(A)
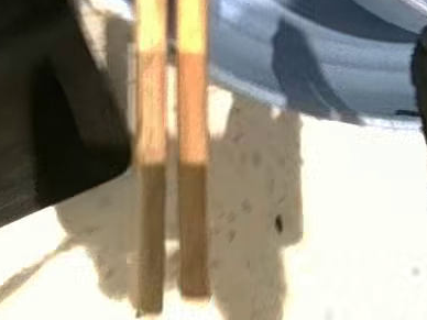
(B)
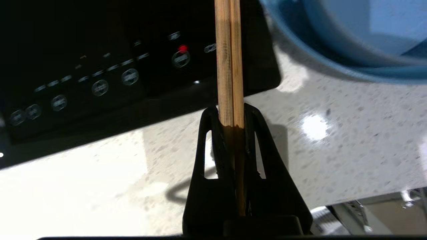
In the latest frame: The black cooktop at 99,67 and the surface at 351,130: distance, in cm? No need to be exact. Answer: 22
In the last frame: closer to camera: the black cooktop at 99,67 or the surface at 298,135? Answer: surface at 298,135
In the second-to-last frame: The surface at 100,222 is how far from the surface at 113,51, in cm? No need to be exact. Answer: 5
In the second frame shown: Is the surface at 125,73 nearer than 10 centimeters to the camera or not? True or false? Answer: false
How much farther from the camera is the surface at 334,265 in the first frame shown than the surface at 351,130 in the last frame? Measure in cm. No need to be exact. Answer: 4
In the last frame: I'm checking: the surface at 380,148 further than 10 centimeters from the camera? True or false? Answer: true
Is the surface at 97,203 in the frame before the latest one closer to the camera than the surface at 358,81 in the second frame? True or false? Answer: false
